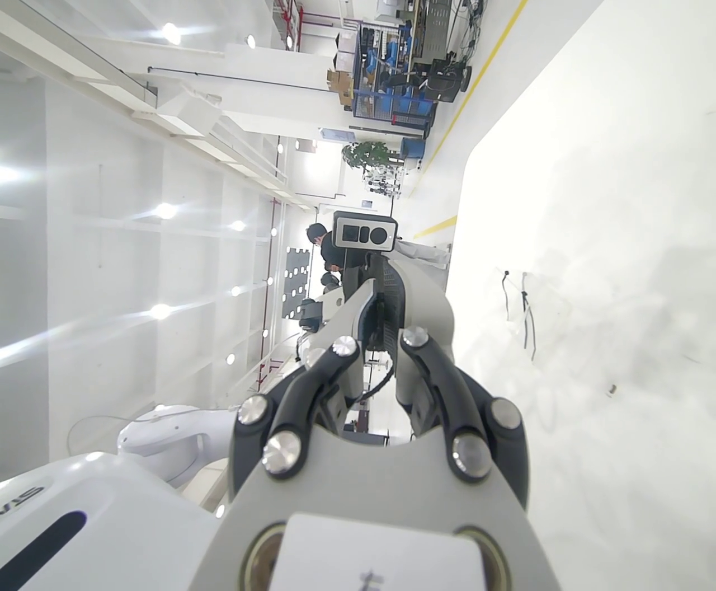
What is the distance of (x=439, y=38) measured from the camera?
3188mm

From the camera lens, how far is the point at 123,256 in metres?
3.81

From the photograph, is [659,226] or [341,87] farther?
[341,87]

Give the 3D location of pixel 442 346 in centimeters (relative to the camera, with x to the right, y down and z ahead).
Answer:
(2.4, 2.7, 9.6)

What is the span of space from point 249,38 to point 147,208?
3680 mm

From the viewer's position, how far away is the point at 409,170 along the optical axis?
5.75 m

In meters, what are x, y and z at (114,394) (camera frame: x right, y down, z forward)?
(-3.925, 1.752, 3.687)

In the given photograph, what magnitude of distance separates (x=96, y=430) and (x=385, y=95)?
21.559 ft

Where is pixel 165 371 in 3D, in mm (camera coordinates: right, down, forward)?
(-3793, 1685, 4404)

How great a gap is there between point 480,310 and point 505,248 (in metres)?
0.12

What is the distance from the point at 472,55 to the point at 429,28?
68.5cm

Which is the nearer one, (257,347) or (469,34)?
(469,34)

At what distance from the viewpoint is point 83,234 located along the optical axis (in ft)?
11.05

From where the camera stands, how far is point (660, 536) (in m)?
0.15

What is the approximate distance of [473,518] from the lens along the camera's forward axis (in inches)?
1.93

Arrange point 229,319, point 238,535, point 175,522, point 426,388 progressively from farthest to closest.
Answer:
1. point 229,319
2. point 175,522
3. point 426,388
4. point 238,535

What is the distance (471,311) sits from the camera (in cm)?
49.2

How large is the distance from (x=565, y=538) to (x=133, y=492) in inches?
18.60

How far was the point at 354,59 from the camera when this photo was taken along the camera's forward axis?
13.308ft

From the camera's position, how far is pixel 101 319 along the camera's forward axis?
11.671ft

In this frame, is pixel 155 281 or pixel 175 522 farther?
pixel 155 281

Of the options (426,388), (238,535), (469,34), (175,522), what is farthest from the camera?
(469,34)
